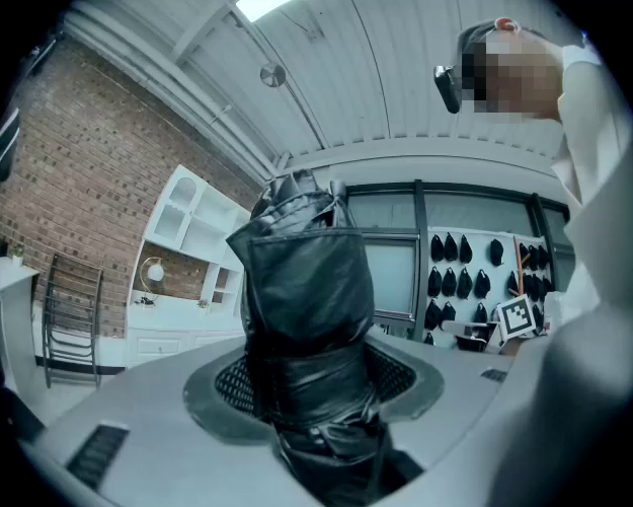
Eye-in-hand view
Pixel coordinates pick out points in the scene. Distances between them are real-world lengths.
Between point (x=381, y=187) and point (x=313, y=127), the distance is 1.086m.
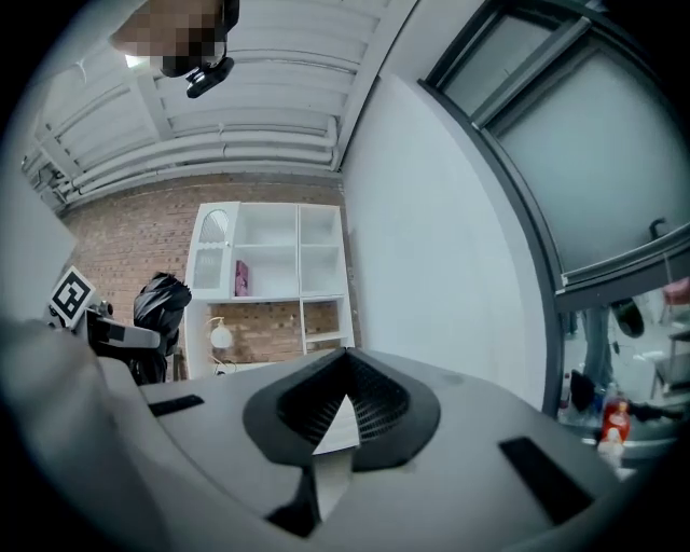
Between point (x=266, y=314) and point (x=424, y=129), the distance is 1.445m.
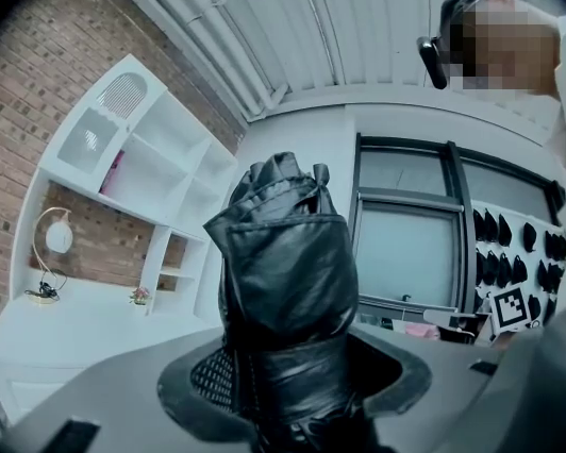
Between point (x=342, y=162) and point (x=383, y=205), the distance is 0.499m.
